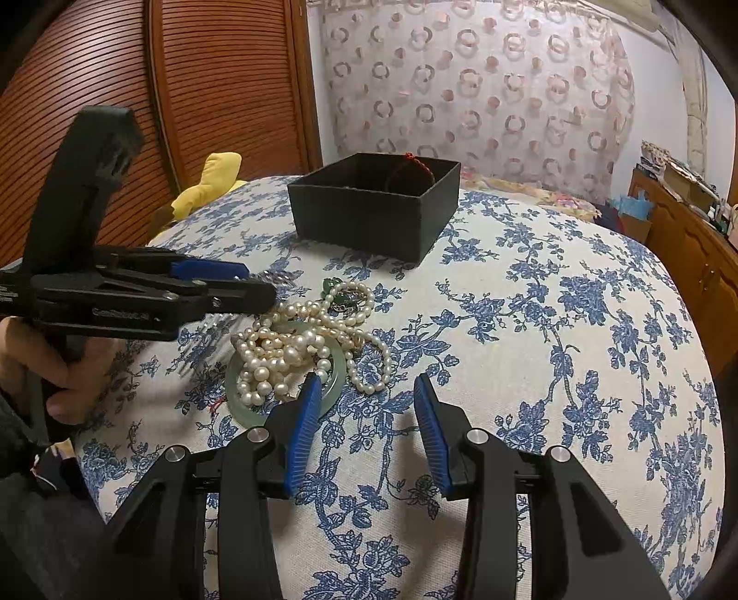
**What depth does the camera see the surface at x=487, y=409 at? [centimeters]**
13.0 centimeters

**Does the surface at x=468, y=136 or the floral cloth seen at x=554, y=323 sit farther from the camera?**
the surface at x=468, y=136

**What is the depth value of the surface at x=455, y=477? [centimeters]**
6.3 centimeters

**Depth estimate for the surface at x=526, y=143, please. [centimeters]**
148.9 centimeters

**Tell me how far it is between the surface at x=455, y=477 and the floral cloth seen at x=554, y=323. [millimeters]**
152 millimeters

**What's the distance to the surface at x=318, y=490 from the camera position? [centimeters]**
10.8 centimeters

